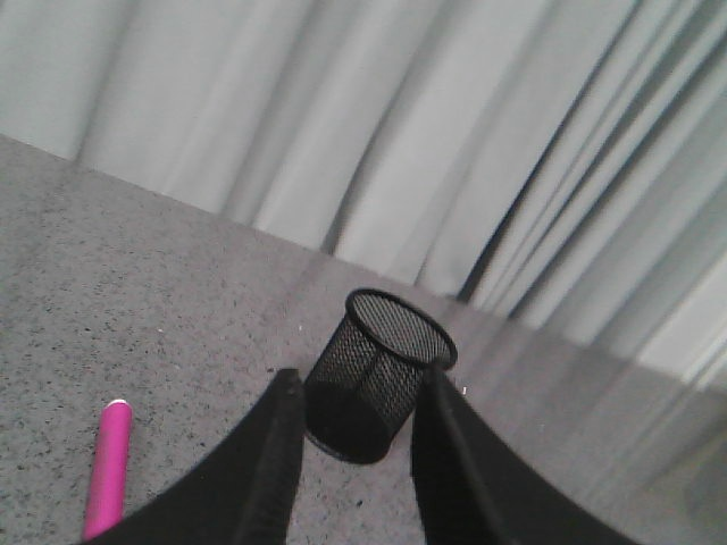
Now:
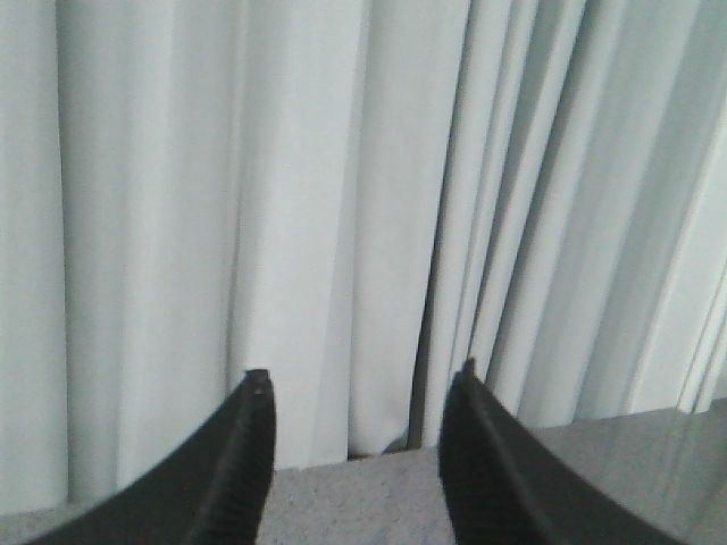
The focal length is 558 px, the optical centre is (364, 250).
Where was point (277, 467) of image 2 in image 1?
[364, 267]
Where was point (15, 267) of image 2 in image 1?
[267, 15]
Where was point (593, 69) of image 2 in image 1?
out of view
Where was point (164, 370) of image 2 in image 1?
[322, 147]
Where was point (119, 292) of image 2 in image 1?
[315, 73]
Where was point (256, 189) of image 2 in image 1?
[437, 33]
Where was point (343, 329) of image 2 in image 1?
[453, 178]
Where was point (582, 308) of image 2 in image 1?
[638, 252]
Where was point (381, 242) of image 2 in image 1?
[505, 124]
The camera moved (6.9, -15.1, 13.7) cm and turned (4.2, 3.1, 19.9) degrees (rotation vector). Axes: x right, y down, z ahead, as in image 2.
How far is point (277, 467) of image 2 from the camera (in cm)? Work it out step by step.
Same point in image 1: (364, 267)
Lens distortion: small
Corrected for the turn = (364, 267) rotated by (-4.2, -3.1, -19.9) degrees = (347, 312)
Shift in y = 312 - 467 = -155 px
Pixels from centre = 312 - 250 = 62 px
Depth = (focal length × move down - pixels from centre × move ahead) / shift = (558 × (-15.1) - 62 × 13.7) / (-155) = (-8425.8 - 849.4) / (-155) = -9275.2 / (-155) = 59.8 cm
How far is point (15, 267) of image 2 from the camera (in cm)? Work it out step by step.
Same point in image 1: (267, 15)
Lens distortion: small
Corrected for the turn = (267, 15) rotated by (-4.2, -3.1, -19.9) degrees = (172, 109)
Shift in y = 109 - 267 = -158 px
Pixels from centre = 109 - 250 = -141 px
Depth = (focal length × move down - pixels from centre × move ahead) / shift = (558 × (-15.1) - (-141) × 13.7) / (-158) = (-8425.8 - (-1931.7)) / (-158) = -6494.1 / (-158) = 41.1 cm
